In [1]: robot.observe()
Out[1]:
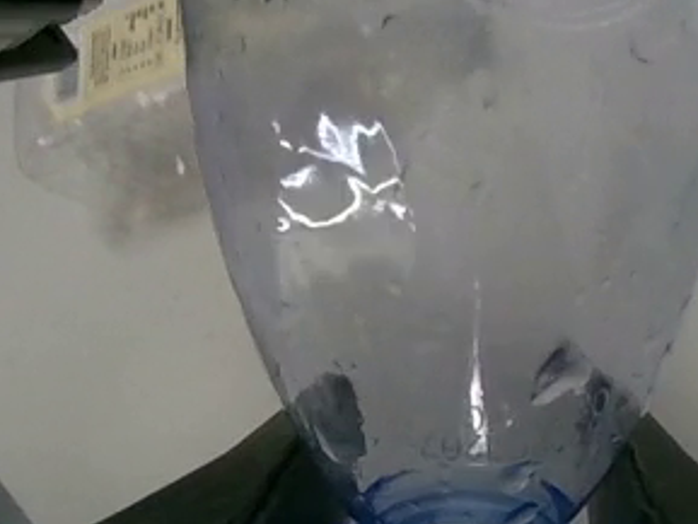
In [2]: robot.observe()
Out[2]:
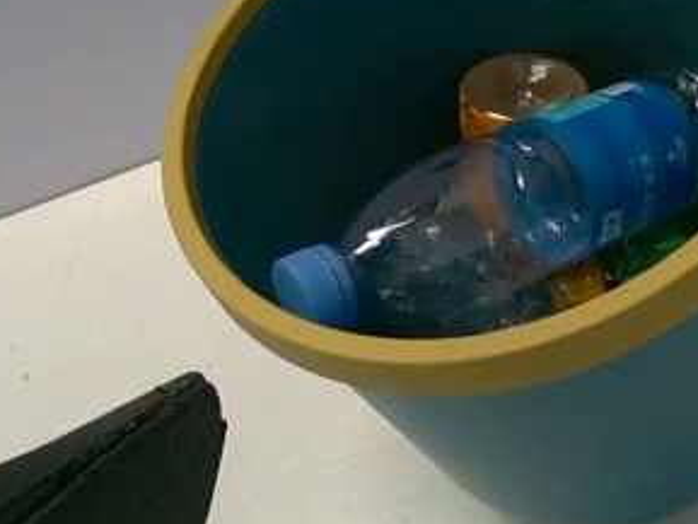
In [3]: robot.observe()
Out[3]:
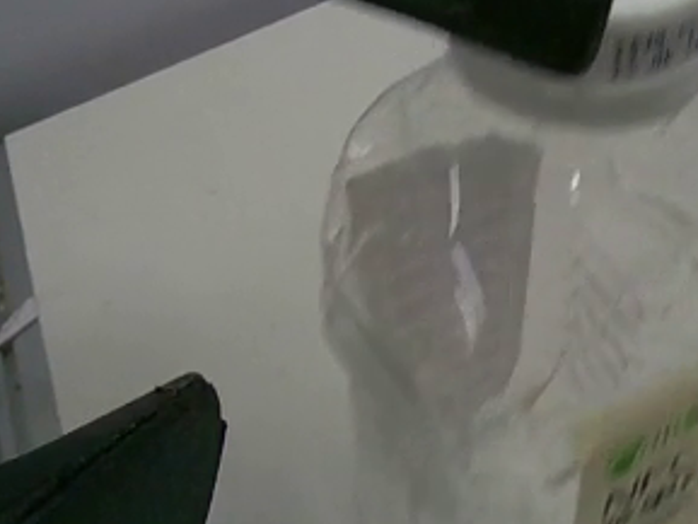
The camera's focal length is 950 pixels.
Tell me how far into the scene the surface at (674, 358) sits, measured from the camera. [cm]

16.7

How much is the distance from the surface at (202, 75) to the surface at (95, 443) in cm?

68.7

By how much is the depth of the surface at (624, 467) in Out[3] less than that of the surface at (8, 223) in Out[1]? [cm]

43.1

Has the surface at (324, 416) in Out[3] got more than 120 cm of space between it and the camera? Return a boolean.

False

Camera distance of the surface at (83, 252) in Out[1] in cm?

56.0

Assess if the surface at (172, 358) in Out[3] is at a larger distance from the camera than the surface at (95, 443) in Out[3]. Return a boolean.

True

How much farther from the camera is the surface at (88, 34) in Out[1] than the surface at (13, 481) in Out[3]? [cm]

37.3

